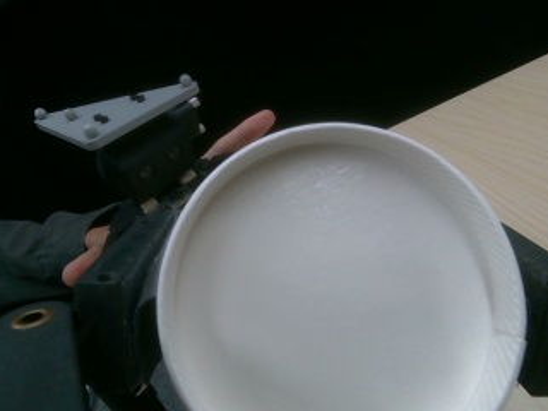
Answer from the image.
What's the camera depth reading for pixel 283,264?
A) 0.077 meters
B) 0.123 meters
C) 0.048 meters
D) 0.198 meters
A) 0.077 meters

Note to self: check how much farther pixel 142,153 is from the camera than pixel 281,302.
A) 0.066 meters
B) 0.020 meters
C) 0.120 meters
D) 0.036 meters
C) 0.120 meters

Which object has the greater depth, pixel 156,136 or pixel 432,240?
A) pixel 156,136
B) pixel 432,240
A) pixel 156,136

